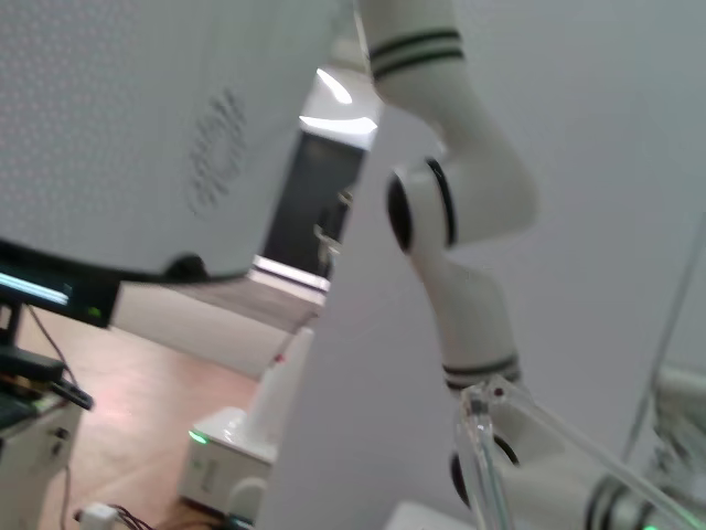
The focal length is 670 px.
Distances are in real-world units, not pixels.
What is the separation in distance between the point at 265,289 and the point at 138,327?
87.02 inches

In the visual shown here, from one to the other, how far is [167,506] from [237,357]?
210.2cm

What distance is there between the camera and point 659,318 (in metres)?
0.760

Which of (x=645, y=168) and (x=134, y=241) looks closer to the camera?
(x=134, y=241)

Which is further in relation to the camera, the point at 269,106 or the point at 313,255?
the point at 313,255

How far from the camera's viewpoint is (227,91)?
0.252 meters

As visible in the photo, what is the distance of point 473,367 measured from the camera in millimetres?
488

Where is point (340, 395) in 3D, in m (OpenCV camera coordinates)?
(-0.025, 0.160, 0.836)

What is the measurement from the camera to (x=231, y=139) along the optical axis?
26.4 centimetres

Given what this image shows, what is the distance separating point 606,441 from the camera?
77.0cm

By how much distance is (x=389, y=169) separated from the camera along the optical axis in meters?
0.827

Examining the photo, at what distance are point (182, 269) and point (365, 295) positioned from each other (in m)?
0.579

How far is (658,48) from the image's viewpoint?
759 millimetres

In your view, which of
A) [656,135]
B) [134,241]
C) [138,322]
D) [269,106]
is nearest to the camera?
[134,241]

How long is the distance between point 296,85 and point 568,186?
545 millimetres

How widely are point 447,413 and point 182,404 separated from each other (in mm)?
2654

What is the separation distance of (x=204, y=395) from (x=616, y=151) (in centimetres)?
302.3

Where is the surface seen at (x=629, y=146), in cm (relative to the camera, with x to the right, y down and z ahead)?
(30.6, -13.8, 76.6)

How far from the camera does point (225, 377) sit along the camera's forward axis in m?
3.941

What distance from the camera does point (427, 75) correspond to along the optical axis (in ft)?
1.503

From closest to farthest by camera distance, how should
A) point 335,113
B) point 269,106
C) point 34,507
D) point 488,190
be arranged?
point 269,106 < point 488,190 < point 34,507 < point 335,113

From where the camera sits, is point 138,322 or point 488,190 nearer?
point 488,190

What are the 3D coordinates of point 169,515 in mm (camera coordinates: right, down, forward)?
(-624, 807, 2199)
